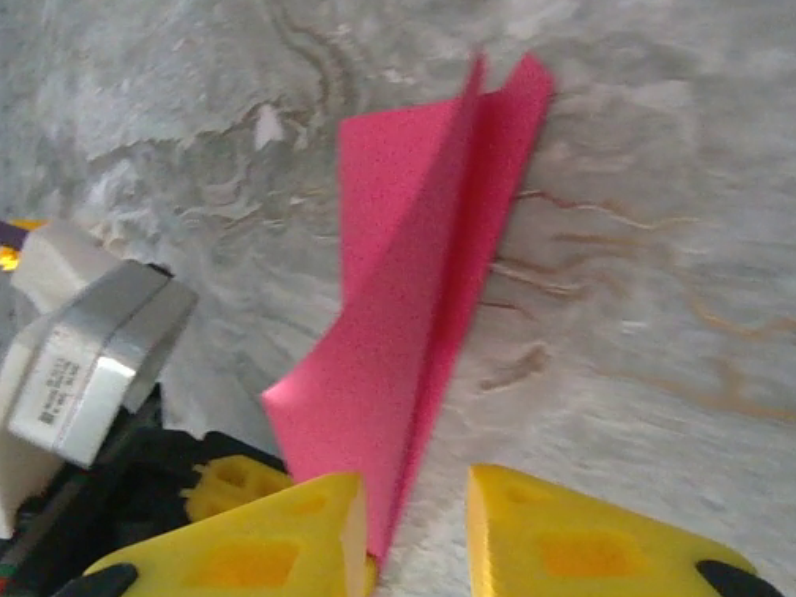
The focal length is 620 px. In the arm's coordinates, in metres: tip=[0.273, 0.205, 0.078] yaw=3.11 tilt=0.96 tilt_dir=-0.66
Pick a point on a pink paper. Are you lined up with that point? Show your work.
Pink paper: pixel (395, 191)
Going straight down, the gripper lands at: (633, 433)
Offset right in the picture ~ -0.071 m
Offset up in the picture ~ 0.064 m
Picture right, in the arm's axes = (cos(yaw), sin(yaw)) = (cos(3.11), sin(3.11)) = (-1.000, 0.032)
Picture up, in the arm's axes = (-sin(yaw), cos(yaw)) = (-0.032, -1.000)
Move = offset right * picture right + offset up * picture up = -0.071 * (-1.000, 0.032) + 0.064 * (-0.032, -1.000) = (0.069, -0.066) m
Target = tip + move = (0.273, 0.205) + (0.069, -0.066) = (0.342, 0.139) m
Distance to move = sqrt(0.069**2 + (-0.066)**2) = 0.095 m
Lined up (within 0.02 m)? 0.095 >= 0.02, so no
